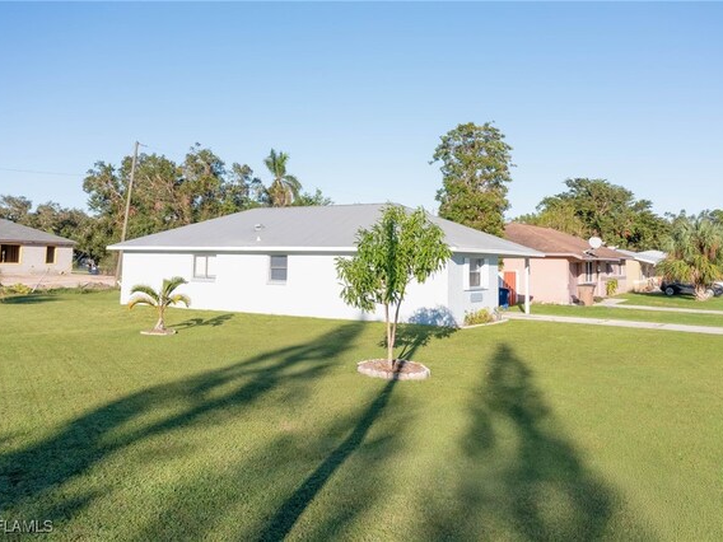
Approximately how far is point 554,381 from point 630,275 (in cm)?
3716

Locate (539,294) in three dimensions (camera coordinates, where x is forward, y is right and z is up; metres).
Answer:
(27.65, 10.38, -1.37)

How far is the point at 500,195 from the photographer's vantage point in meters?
39.8

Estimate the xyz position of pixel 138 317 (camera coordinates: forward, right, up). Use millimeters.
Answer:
(18005, -8316, -1730)

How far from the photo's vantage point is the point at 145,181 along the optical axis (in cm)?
4952

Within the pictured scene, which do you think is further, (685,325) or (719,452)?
(685,325)

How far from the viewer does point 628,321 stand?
19256 mm

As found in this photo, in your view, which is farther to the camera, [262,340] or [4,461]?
[262,340]

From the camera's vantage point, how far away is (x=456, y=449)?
229 inches

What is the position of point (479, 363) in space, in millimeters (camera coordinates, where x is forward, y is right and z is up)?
(11015, 2734, -2140)

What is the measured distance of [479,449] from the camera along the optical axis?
5.83 metres

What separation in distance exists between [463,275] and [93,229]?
150 feet

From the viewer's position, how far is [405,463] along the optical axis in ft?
17.6

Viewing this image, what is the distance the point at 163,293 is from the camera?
553 inches

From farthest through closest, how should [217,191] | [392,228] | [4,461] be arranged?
1. [217,191]
2. [392,228]
3. [4,461]

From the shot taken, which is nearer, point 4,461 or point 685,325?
point 4,461

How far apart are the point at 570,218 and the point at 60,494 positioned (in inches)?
2122

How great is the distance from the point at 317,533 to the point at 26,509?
2.53 metres

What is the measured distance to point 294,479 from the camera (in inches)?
194

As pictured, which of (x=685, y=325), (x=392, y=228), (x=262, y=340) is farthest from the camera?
(x=685, y=325)

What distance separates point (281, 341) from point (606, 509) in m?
10.1

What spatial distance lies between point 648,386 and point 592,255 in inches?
855

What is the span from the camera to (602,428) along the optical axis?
6.61 m
